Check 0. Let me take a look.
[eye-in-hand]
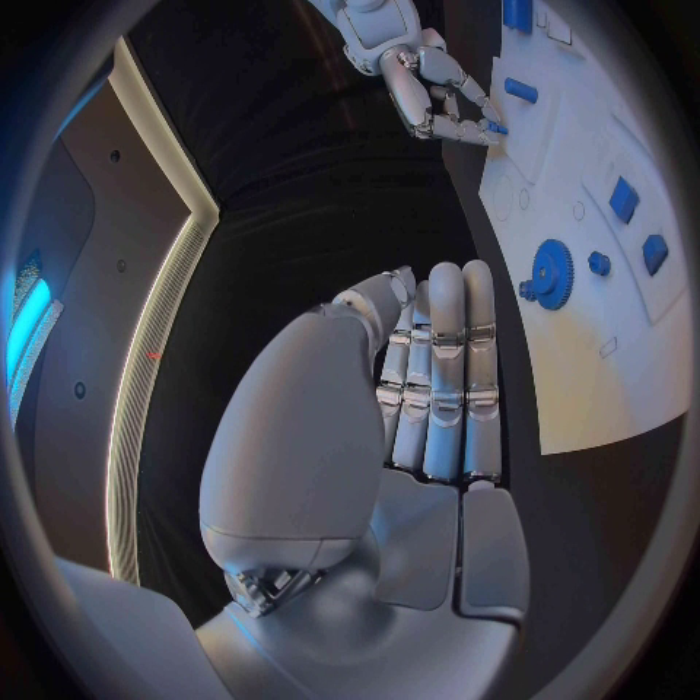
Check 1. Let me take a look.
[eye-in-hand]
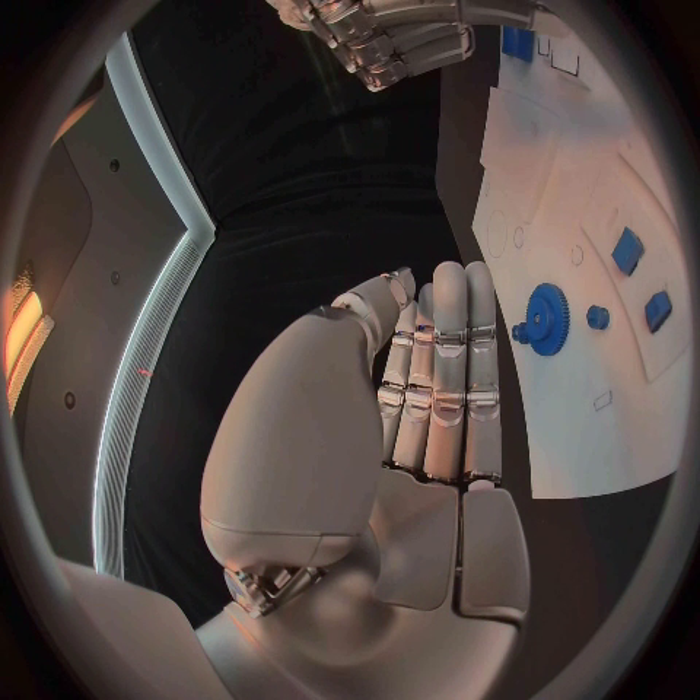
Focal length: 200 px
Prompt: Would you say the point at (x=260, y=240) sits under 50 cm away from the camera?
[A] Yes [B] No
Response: B

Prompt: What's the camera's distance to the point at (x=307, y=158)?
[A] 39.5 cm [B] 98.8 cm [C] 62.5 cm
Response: B

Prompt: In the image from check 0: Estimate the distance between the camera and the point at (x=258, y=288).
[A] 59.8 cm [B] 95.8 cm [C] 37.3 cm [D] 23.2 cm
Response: B

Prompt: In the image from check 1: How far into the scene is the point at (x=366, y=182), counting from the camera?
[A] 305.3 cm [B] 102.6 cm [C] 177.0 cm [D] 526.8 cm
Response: B

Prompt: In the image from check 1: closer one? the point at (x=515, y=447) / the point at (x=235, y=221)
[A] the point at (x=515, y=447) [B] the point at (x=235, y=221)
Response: A

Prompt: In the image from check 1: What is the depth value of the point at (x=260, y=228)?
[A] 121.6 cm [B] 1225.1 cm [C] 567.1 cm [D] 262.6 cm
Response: A

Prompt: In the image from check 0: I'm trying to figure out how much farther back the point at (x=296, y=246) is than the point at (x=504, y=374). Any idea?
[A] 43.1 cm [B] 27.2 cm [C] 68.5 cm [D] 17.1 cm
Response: C

